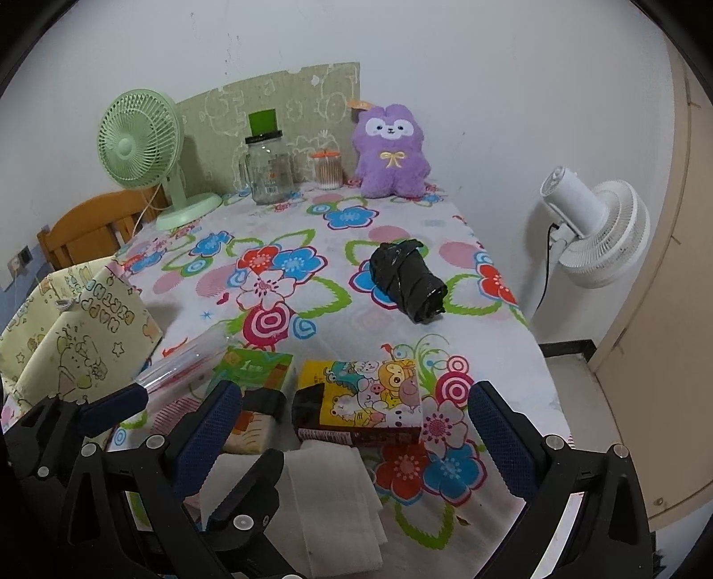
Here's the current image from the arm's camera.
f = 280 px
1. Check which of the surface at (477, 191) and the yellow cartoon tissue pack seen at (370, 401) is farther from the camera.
The surface at (477, 191) is deeper.
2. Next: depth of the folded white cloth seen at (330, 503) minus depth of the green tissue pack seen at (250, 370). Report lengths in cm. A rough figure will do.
Approximately -6cm.
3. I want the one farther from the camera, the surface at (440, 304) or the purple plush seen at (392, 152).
The purple plush seen at (392, 152) is further.
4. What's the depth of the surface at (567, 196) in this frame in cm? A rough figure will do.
It's roughly 40cm from the lens.
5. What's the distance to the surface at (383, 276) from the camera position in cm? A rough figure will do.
About 25cm from the camera.
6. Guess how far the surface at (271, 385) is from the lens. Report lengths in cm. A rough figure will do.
16cm.
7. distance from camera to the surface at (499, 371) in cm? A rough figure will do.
Close to 18cm.
